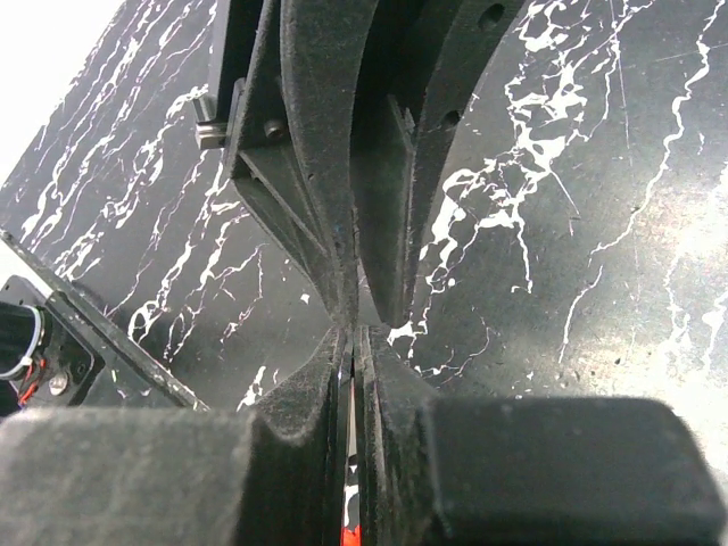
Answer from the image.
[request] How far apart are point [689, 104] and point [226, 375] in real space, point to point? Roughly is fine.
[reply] 13 in.
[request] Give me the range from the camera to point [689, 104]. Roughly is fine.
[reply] 9 in.
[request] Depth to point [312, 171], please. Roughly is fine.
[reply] 5 in.
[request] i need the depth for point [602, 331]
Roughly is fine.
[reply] 9 in.
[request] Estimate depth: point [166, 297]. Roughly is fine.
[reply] 14 in.
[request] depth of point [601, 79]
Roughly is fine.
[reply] 10 in.
